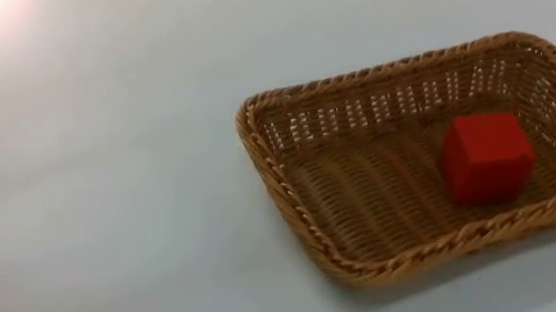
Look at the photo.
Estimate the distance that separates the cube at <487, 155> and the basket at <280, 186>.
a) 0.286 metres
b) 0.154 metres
b
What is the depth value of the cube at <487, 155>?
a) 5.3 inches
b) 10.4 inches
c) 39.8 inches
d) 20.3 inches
d
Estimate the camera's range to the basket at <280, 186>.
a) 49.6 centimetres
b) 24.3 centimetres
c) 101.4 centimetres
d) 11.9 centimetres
a
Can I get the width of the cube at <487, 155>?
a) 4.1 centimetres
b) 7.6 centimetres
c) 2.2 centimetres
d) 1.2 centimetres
b
